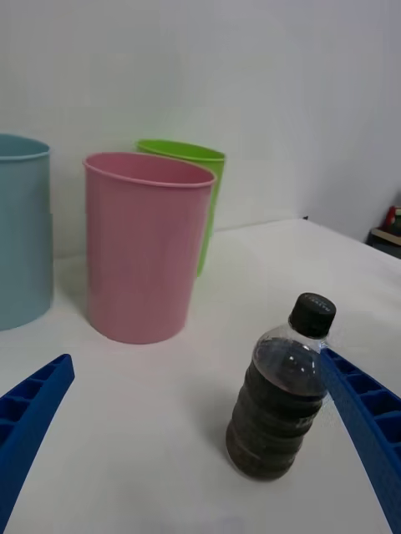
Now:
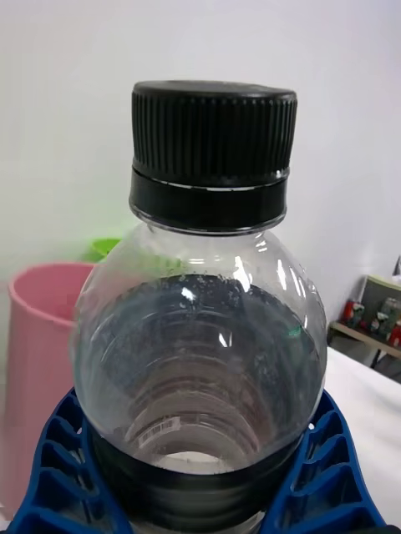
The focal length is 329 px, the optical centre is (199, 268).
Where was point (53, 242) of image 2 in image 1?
[104, 144]
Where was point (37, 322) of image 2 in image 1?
[107, 180]
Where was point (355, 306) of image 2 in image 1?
[397, 212]
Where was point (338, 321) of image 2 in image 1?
[379, 228]
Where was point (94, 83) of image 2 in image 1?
out of view
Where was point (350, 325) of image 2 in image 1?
[391, 231]
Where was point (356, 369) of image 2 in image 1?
[385, 259]
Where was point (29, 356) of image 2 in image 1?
[104, 208]
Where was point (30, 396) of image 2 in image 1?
[107, 239]
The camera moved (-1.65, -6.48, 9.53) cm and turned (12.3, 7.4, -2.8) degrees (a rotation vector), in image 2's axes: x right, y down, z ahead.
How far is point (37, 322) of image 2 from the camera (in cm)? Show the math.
Same point in image 1: (107, 180)
Lens distortion: small
Without the rotation = (107, 180) rotated by (-12.3, -7.4, 2.8) degrees = (66, 245)
Disparity in y = 245 - 322 = -77 px
Pixels from centre = 245 - 268 = -23 px
Depth = (focal length * move down - pixels from centre * move ahead) / disparity = (329 * (-6.48) - (-23) * 9.53) / (-77) = (-2131.92 - (-219.19)) / (-77) = -1912.73 / (-77) = 24.8 cm
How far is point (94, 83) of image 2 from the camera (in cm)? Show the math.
Same point in image 1: out of view, so can't triangulate
Estimated depth ~ 45.0 cm
